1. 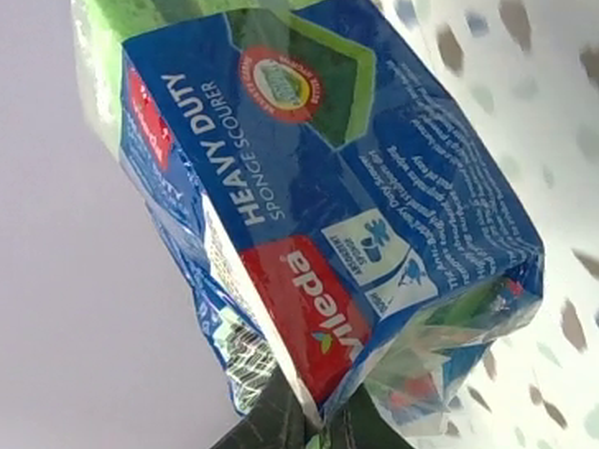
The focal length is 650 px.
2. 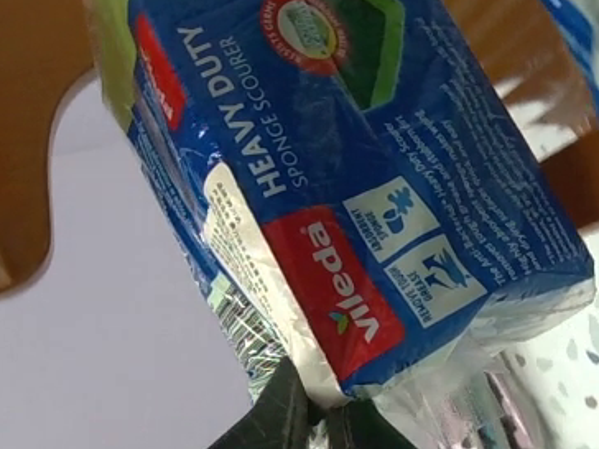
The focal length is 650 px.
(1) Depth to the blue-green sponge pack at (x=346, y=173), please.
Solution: around 12.2 cm
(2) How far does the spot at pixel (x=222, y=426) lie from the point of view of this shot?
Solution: around 79.8 cm
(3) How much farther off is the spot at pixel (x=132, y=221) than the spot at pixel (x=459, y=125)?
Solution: around 69.2 cm
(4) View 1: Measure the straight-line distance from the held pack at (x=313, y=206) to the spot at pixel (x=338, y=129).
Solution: around 1.9 cm
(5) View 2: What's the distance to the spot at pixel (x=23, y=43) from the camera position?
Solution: around 22.2 cm
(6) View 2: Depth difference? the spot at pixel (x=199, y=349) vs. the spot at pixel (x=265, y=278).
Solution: around 69.4 cm
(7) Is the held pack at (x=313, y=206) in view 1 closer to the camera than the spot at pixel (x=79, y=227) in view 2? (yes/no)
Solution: yes
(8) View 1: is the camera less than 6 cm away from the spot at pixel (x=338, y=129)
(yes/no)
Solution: no
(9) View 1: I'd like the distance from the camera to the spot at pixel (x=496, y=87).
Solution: around 24.5 cm
